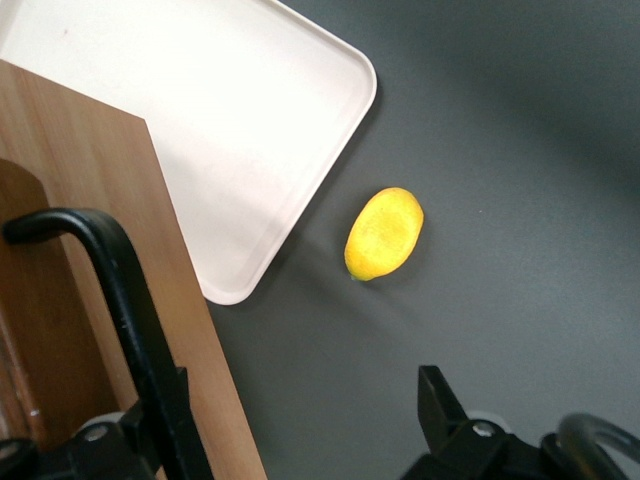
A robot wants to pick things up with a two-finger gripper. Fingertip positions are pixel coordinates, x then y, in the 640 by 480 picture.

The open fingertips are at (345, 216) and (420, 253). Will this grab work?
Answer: Yes

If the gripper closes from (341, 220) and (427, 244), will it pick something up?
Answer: Yes

